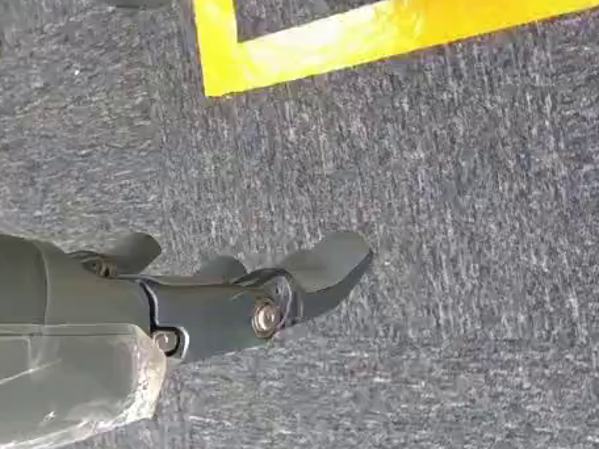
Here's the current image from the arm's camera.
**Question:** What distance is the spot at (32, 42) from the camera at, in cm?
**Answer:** 83.6 cm

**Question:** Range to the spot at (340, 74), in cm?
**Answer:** 62.5 cm

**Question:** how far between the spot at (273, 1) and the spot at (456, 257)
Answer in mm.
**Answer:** 347 mm

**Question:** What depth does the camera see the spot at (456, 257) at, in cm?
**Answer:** 60.1 cm

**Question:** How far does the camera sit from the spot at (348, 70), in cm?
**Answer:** 62.1 cm

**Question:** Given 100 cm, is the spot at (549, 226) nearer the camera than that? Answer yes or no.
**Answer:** yes

